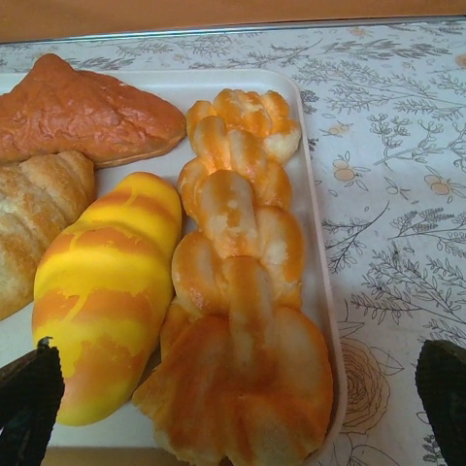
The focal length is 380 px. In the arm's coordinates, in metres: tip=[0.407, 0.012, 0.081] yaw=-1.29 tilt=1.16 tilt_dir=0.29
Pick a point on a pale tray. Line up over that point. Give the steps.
Pale tray: at (173, 85)
Spot straight below the gripper: (243, 411)
Gap right in the image ≈ -0.050 m
Gap up in the image ≈ 0.244 m
Image right, in the arm's axes = (cos(yaw), sin(yaw)) = (cos(-1.29), sin(-1.29)) = (0.277, -0.961)
Image up, in the arm's axes = (-sin(yaw), cos(yaw)) = (0.961, 0.277)
Move = gap right × image right + gap up × image up = -0.050 × (0.277, -0.961) + 0.244 × (0.961, 0.277) = (0.221, 0.116) m
New position = tip + move = (0.407, 0.012) + (0.221, 0.116) = (0.628, 0.128) m
Distance to move = √(0.221² + 0.116²) = 0.250 m
Lined up to begin with (within 0.02 m)? 0.250 ≥ 0.02, so no
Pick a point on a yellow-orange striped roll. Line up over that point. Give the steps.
Yellow-orange striped roll: at (105, 291)
Spot straight below the gripper: (243, 411)
Gap right in the image ≈ -0.053 m
Gap up in the image ≈ 0.040 m
Image right, in the arm's axes = (cos(yaw), sin(yaw)) = (cos(-1.29), sin(-1.29)) = (0.277, -0.961)
Image up, in the arm's axes = (-sin(yaw), cos(yaw)) = (0.961, 0.277)
Move = gap right × image right + gap up × image up = -0.053 × (0.277, -0.961) + 0.040 × (0.961, 0.277) = (0.024, 0.062) m
New position = tip + move = (0.407, 0.012) + (0.024, 0.062) = (0.431, 0.074) m
Distance to move = √(0.024² + 0.062²) = 0.066 m
Lined up to begin with (within 0.02 m)? 0.066 ≥ 0.02, so no
